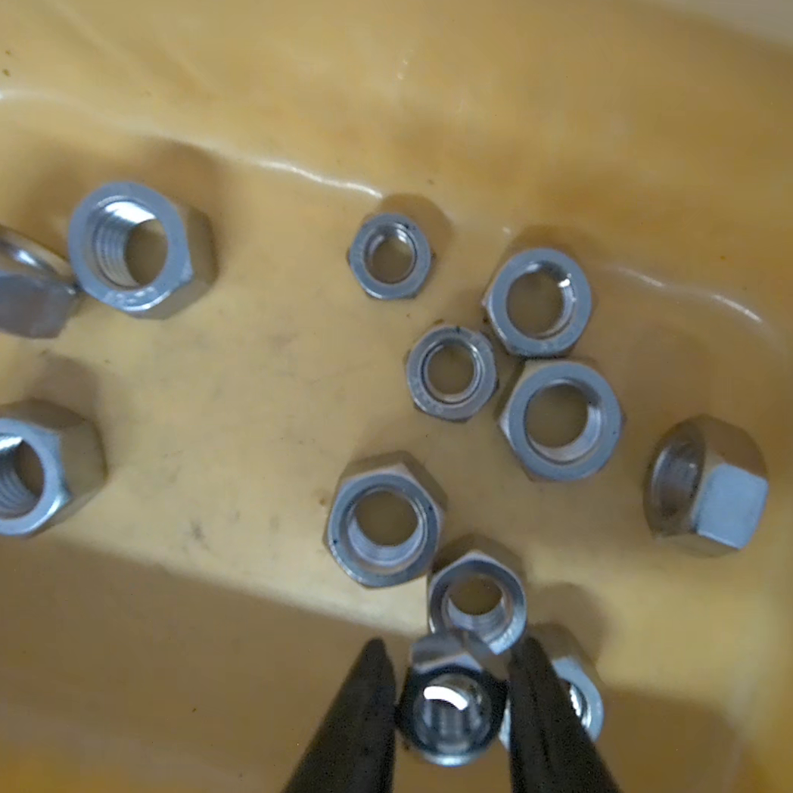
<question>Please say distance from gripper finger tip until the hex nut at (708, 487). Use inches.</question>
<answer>Around 2.3 in</answer>
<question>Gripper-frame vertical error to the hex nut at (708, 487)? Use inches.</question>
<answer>1.1 in up</answer>
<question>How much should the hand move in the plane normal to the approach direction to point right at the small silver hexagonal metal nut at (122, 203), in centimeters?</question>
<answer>6.6 cm left, 7.2 cm up</answer>
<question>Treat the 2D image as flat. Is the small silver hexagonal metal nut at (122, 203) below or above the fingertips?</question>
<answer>Above</answer>
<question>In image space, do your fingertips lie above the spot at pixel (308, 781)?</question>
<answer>Yes</answer>
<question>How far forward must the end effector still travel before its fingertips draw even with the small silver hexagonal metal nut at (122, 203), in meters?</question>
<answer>Around 0.043 m</answer>
